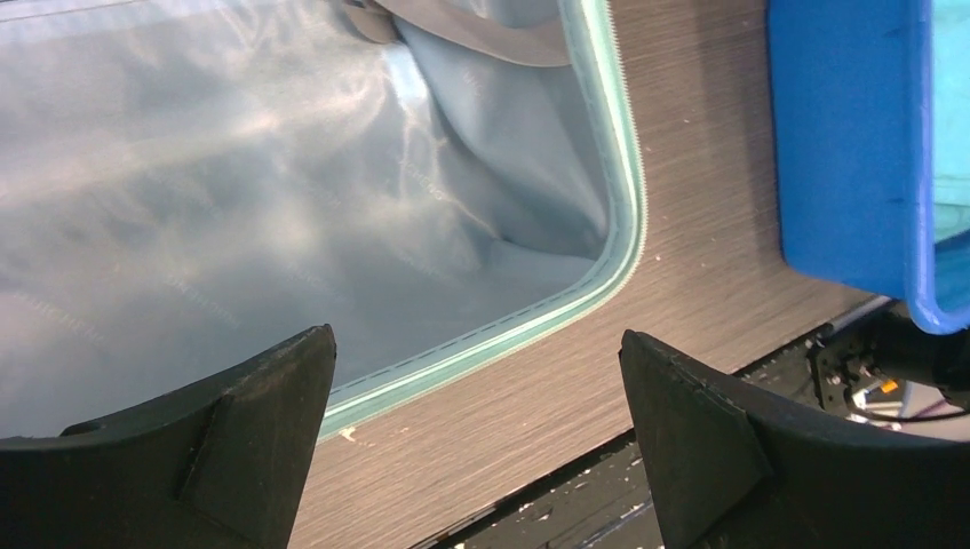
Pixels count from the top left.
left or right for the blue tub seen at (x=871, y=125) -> Right
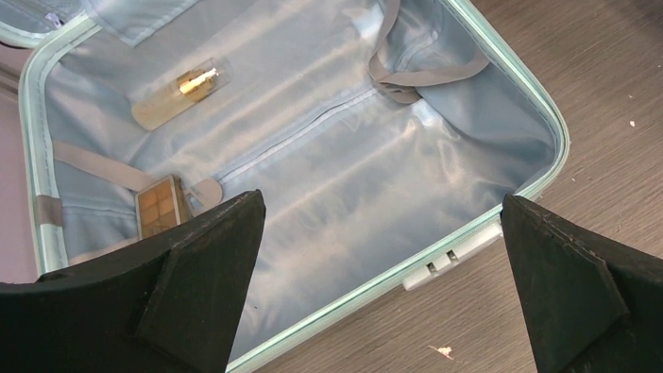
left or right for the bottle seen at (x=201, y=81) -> Left
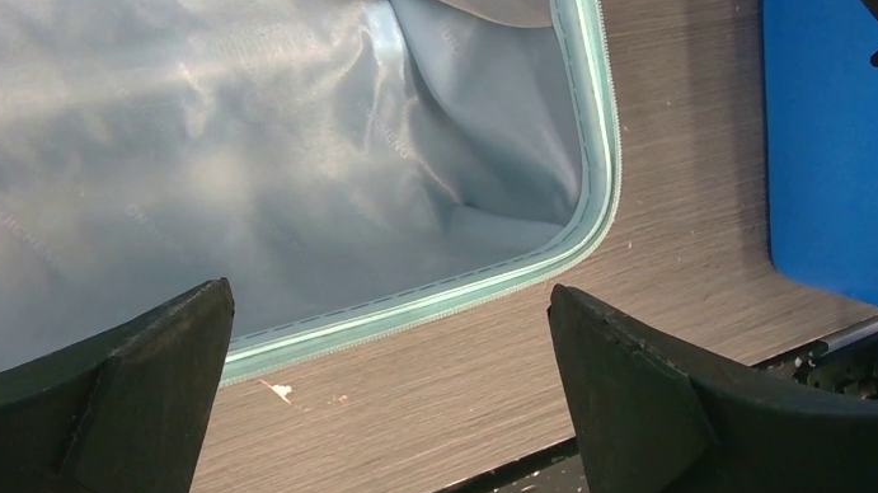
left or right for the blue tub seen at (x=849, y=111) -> Right
